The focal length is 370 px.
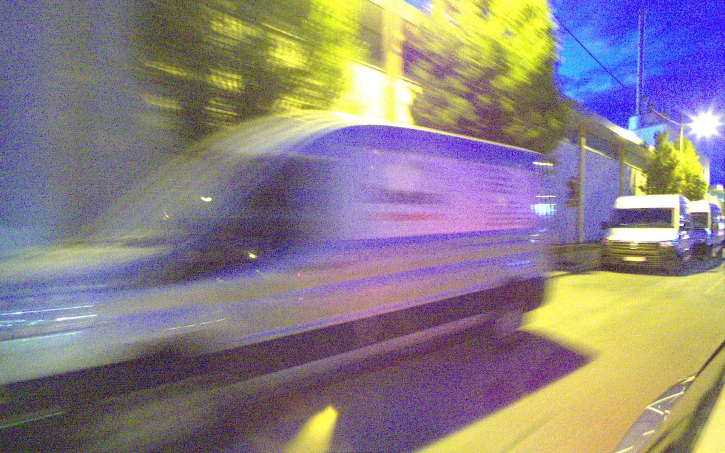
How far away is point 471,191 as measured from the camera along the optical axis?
3978 mm

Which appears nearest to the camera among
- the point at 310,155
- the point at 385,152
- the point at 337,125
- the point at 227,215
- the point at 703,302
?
the point at 227,215

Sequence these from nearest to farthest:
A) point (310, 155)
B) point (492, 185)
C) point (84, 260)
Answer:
point (84, 260), point (310, 155), point (492, 185)

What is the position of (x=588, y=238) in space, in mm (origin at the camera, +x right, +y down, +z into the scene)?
(14796, 998, 24024)

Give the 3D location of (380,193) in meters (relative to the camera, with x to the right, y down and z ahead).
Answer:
(0.20, -0.24, 3.25)

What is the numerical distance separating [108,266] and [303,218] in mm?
1236

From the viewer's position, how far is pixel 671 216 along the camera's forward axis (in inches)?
500

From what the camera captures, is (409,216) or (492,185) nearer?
(409,216)

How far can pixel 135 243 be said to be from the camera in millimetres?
2211

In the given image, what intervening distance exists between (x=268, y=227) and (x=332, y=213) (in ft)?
1.77

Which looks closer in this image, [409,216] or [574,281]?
[409,216]

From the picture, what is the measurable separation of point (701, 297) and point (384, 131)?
8448mm

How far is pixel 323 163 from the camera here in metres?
2.92

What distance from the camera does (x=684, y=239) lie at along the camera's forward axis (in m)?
11.4

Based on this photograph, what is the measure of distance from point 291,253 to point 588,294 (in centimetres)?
764

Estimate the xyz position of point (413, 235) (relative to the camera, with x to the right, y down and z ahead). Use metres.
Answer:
(0.51, 0.12, 3.42)

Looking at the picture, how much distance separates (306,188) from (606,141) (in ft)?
97.8

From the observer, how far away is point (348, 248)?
3.02m

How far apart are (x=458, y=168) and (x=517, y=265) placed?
1.46 meters

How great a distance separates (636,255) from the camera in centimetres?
1139

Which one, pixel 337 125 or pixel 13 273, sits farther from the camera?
pixel 337 125

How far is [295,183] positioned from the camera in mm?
2740

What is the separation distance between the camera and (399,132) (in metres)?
3.36
